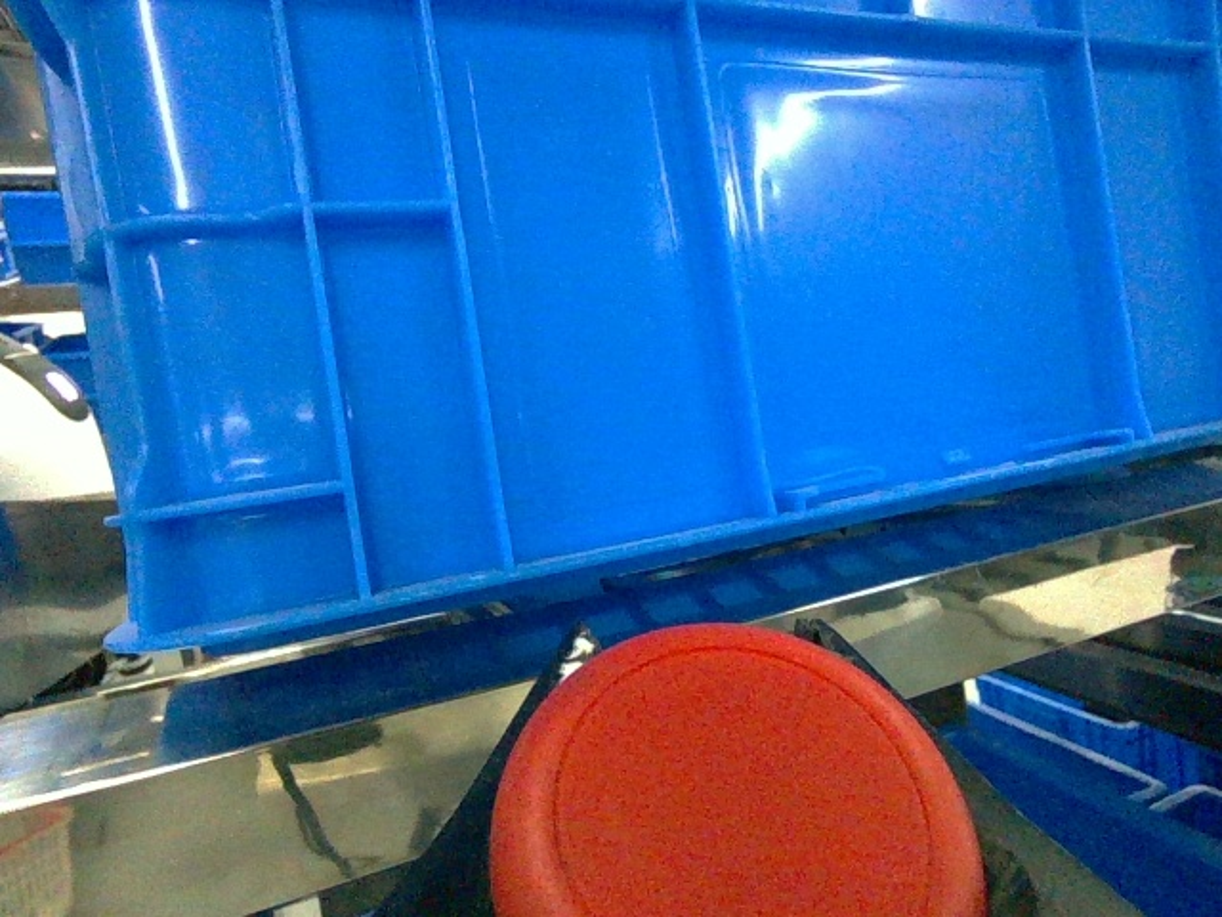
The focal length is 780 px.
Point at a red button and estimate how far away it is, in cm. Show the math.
Pixel: (718, 772)
Endpoints: (506, 770), (948, 770)
Span in pixels = 948 - 506 = 442 px
Real span ≈ 3.8 cm
Distance from the camera = focal length × real span / span in pixels = 780 × 3.8 / 442 = 6.7 cm
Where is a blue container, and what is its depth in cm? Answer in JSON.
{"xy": [722, 209], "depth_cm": 15.3}
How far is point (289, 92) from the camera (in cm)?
12.5
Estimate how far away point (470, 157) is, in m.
0.138
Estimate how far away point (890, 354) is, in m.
0.174
